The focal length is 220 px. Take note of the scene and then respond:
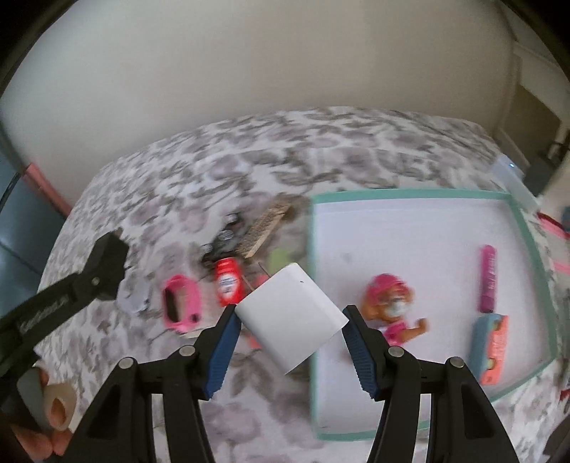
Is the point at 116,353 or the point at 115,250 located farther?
the point at 116,353

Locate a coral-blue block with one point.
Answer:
(493, 347)

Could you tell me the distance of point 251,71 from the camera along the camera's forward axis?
36.0 centimetres

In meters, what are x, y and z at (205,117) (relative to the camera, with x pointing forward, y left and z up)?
(0.465, 0.220, 0.349)

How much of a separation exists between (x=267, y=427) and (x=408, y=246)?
0.23 metres

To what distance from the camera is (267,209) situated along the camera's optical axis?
0.27 m

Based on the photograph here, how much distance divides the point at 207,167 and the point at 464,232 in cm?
40.2

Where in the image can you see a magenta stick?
[488,278]

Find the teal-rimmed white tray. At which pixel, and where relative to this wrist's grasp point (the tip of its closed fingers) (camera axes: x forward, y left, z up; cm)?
(406,194), offset (8.5, -13.0, 10.0)

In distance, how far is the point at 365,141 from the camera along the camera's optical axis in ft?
1.01

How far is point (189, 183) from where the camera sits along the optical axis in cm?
33.5

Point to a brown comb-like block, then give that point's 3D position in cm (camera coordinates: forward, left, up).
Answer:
(265, 230), at (24.0, 2.5, 2.3)

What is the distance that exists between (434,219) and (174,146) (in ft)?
1.83

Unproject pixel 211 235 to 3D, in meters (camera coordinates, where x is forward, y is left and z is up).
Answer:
(0.270, 0.100, 0.020)

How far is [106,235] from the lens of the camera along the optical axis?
0.416ft

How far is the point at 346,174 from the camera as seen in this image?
27.7cm

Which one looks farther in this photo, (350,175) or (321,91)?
(321,91)

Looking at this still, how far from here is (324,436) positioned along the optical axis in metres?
0.14

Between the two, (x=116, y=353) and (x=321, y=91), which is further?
(x=321, y=91)

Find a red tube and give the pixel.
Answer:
(228, 285)

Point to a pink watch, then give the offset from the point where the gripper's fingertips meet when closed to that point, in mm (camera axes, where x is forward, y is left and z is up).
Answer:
[180, 305], offset (74, 114, -19)

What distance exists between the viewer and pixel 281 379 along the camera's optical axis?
0.17 meters

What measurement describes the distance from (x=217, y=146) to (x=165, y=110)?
0.28 m
